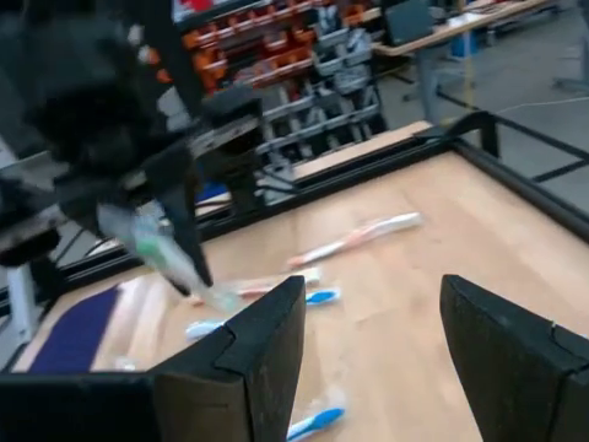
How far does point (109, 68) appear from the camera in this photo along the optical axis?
7.77 inches

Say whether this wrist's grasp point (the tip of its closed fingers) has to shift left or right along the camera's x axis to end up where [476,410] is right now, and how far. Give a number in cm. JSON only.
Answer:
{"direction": "right", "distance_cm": 1.8}

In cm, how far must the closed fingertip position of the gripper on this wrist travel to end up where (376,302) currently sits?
33.2

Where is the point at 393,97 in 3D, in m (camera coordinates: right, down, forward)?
(0.934, -1.162, 3.660)

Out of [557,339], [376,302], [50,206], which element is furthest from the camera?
[376,302]

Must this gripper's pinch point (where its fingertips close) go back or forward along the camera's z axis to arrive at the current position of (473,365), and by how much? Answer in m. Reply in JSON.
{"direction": "back", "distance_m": 0.025}

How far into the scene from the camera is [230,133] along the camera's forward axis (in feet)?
0.869

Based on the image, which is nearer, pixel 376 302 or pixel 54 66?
pixel 54 66

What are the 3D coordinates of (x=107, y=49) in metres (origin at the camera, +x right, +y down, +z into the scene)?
(-0.089, -0.082, 0.198)

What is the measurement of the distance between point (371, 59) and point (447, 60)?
252.8cm

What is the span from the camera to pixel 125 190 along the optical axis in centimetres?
24.2

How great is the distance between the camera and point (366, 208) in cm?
60.1

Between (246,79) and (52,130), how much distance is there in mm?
2081

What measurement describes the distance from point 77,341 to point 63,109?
469 mm

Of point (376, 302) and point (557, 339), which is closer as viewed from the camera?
point (557, 339)

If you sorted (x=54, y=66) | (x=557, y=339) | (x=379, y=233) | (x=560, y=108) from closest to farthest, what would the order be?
(x=557, y=339) < (x=54, y=66) < (x=379, y=233) < (x=560, y=108)

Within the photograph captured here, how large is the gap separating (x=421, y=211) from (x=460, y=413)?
0.298 m

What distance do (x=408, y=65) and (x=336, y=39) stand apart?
9.244ft

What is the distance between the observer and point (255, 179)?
0.688 m

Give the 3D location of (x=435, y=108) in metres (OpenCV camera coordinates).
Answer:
(0.938, -0.749, 2.562)

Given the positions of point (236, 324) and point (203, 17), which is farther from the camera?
point (203, 17)

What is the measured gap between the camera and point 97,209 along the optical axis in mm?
231

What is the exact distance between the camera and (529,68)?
3275 mm

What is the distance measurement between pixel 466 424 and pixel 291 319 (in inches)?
10.68

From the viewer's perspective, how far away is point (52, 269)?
704 mm

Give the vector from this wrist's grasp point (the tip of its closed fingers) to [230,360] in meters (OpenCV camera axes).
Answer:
(-0.031, 0.002, -0.045)

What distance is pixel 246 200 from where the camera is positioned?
685 millimetres
